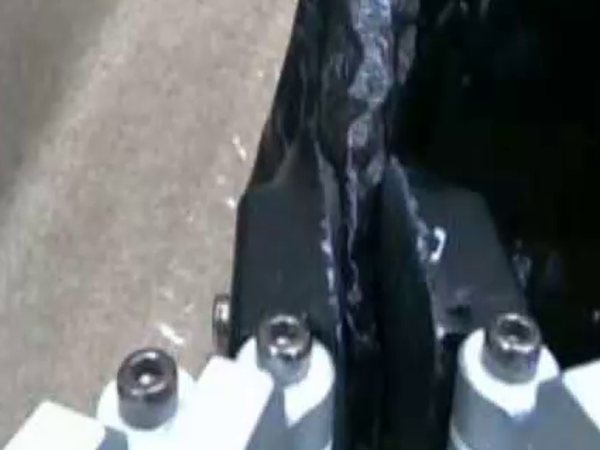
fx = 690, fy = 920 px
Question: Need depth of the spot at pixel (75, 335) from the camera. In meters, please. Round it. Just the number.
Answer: 0.39

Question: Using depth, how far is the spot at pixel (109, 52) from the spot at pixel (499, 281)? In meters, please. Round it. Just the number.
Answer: 0.40

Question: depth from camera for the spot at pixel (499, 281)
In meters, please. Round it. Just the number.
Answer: 0.10

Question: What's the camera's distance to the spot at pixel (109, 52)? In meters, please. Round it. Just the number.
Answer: 0.46

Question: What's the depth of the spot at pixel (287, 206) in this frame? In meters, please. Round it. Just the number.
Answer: 0.10

